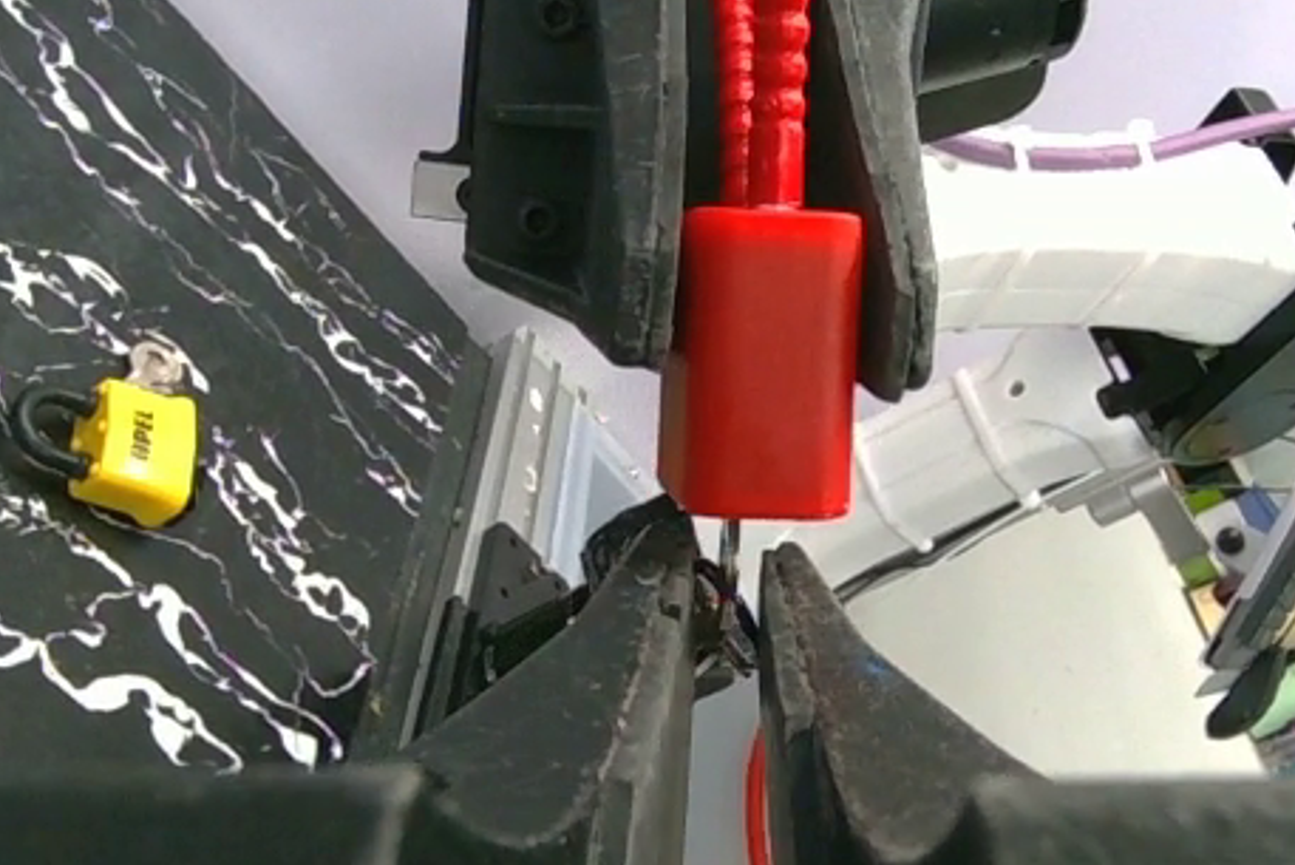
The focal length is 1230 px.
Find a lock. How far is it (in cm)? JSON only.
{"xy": [126, 469], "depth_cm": 44.1}
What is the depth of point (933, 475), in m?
0.523
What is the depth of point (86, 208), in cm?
52.4
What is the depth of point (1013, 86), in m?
0.289
